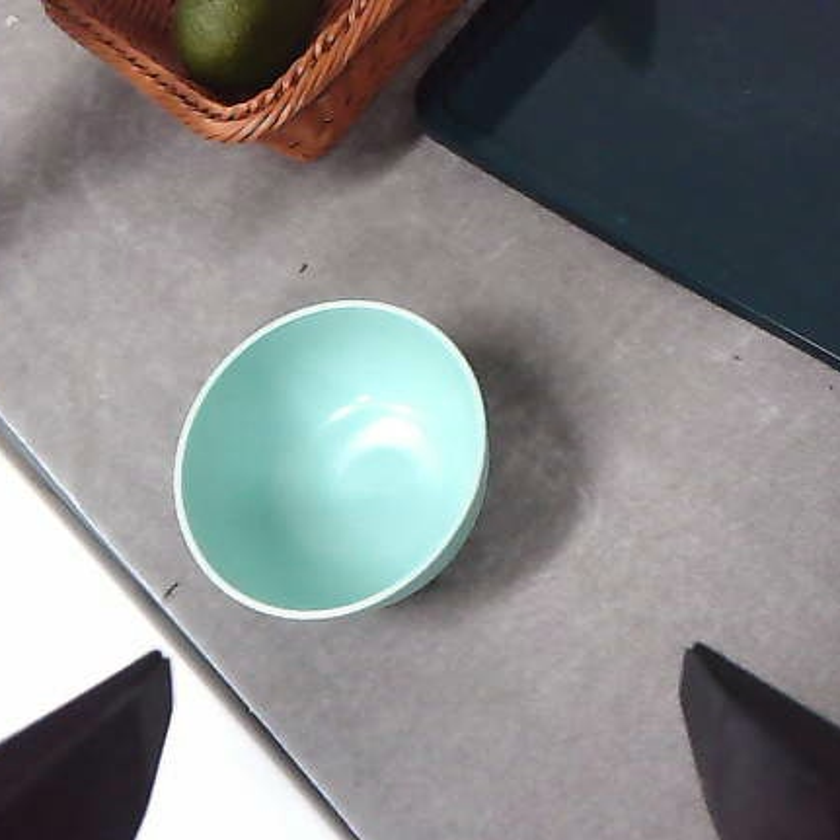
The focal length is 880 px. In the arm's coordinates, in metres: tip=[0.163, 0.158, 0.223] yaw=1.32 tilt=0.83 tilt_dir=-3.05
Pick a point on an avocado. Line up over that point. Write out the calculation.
Avocado: pixel (238, 30)
Spot straight below the gripper: (628, 775)
Offset right in the image ≈ -0.143 m
Offset up in the image ≈ 0.326 m
Image right, in the arm's axes = (cos(yaw), sin(yaw)) = (cos(1.32), sin(1.32)) = (0.248, 0.969)
Image up, in the arm's axes = (-sin(yaw), cos(yaw)) = (-0.969, 0.248)
Move = offset right × image right + offset up × image up = -0.143 × (0.248, 0.969) + 0.326 × (-0.969, 0.248) = (-0.351, -0.058) m
Goal = tip + move = (0.163, 0.158) + (-0.351, -0.058) = (-0.188, 0.100) m
Length of the move = √((-0.351)² + (-0.058)²) = 0.356 m
Already lined up (within 0.02 m)? 0.356 ≥ 0.02, so no
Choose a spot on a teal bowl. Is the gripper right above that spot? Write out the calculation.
Teal bowl: pixel (332, 458)
Spot straight below the gripper: (628, 775)
Offset right in the image ≈ -0.110 m
Offset up in the image ≈ 0.126 m
Image right, in the arm's axes = (cos(yaw), sin(yaw)) = (cos(1.32), sin(1.32)) = (0.248, 0.969)
Image up, in the arm's axes = (-sin(yaw), cos(yaw)) = (-0.969, 0.248)
Move = offset right × image right + offset up × image up = -0.110 × (0.248, 0.969) + 0.126 × (-0.969, 0.248) = (-0.149, -0.075) m
Goal = tip + move = (0.163, 0.158) + (-0.149, -0.075) = (0.014, 0.083) m
Length of the move = √((-0.149)² + (-0.075)²) = 0.167 m
Lined up (within 0.02 m)? 0.167 ≥ 0.02, so no
